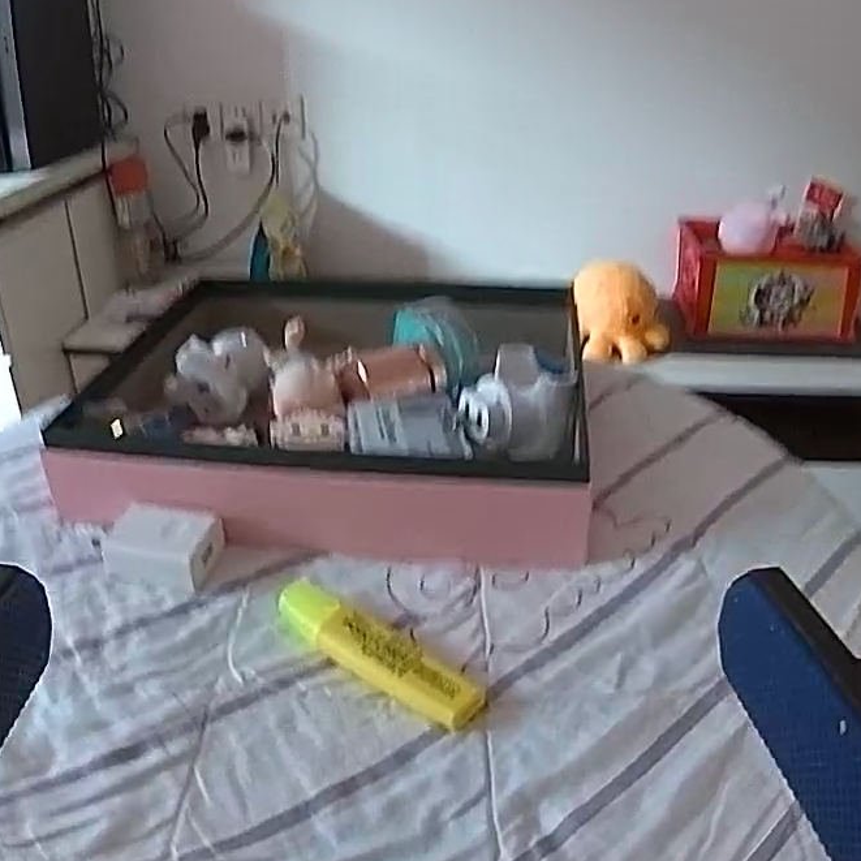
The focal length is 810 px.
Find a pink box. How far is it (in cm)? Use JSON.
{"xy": [331, 504], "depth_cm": 37.5}
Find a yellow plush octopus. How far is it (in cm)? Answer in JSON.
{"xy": [614, 298], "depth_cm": 126.9}
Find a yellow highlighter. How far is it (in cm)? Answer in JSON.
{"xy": [324, 623], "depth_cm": 32.6}
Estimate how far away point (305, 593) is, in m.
0.34
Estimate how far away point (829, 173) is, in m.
1.38
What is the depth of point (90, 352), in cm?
137.2
